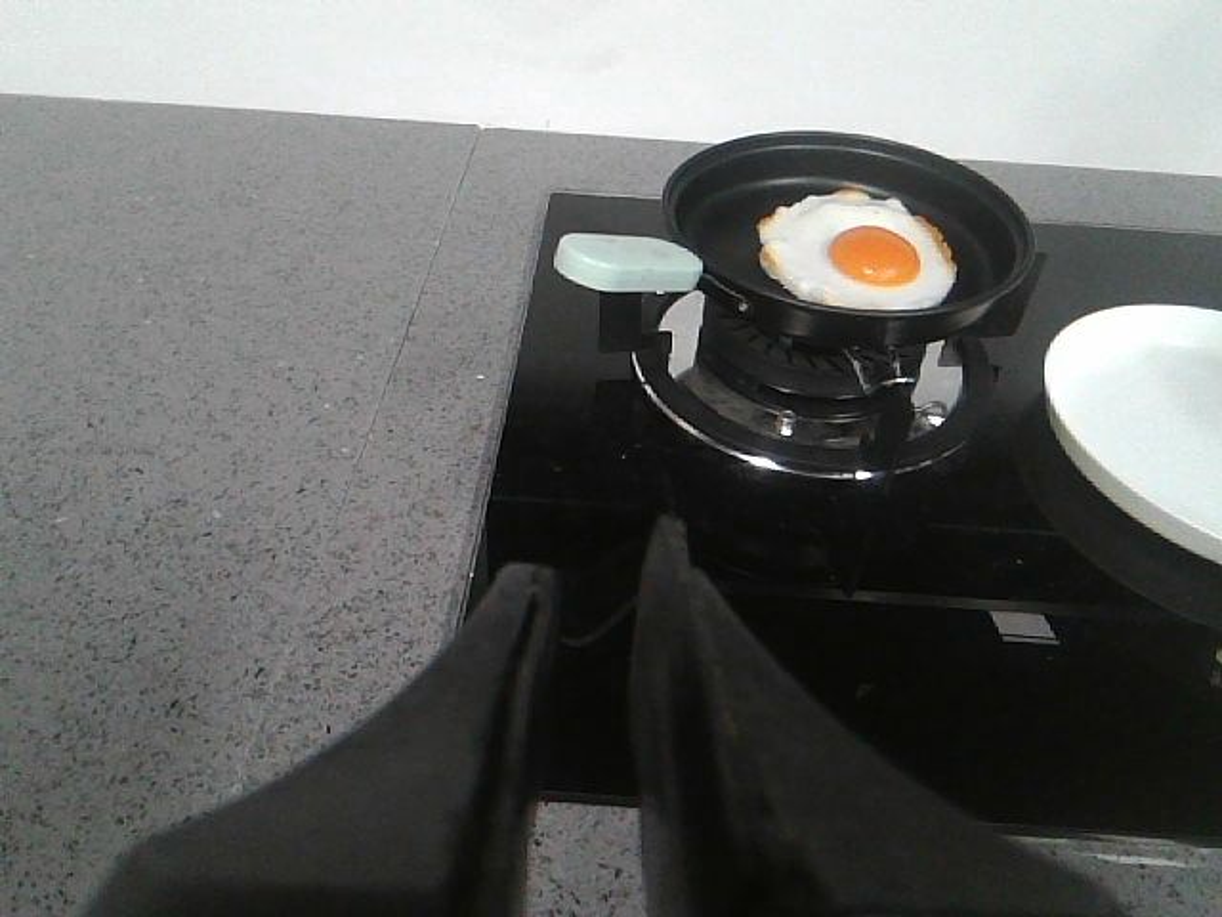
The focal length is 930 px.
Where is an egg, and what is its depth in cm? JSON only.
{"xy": [850, 249], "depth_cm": 42.3}
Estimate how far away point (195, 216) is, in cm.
57.7
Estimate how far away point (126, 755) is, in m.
0.31
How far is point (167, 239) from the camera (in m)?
0.55
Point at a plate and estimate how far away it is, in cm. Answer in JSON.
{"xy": [1131, 371], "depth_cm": 47.5}
